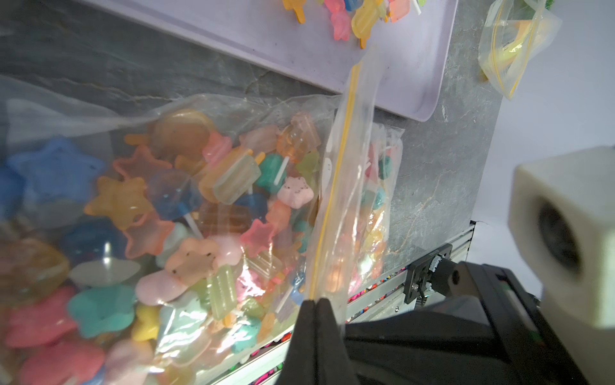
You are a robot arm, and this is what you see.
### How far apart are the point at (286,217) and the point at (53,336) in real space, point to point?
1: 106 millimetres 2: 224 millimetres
1: 106 millimetres

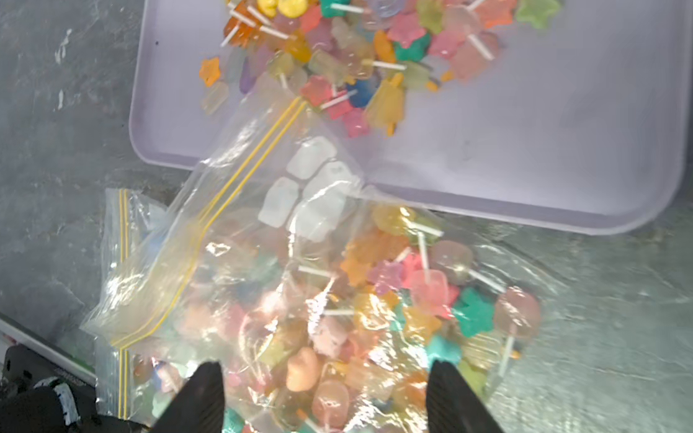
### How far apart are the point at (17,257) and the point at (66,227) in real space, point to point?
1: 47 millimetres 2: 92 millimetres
2: 92 millimetres

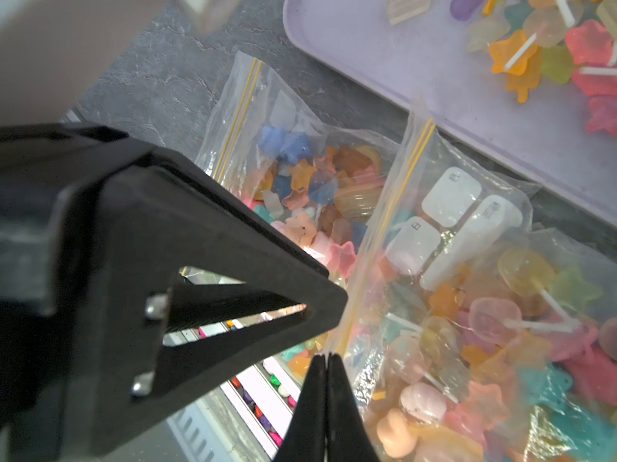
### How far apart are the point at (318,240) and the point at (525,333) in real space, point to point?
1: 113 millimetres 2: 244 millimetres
1: 113 millimetres

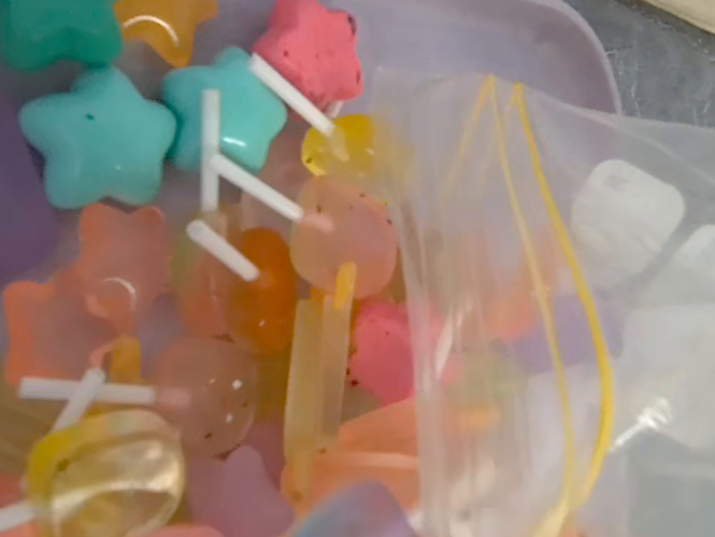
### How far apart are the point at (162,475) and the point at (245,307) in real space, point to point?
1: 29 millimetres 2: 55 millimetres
1: 29 millimetres

